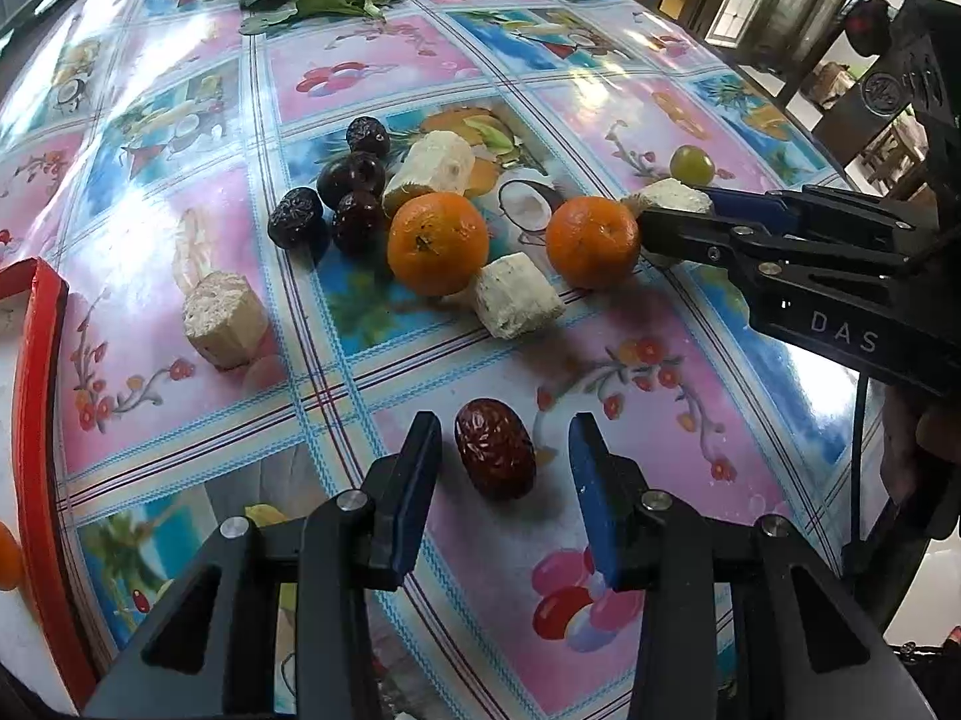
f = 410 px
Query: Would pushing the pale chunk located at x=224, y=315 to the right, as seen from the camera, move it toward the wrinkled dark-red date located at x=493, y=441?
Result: yes
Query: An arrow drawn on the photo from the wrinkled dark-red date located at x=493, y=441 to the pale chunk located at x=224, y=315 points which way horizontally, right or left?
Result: left
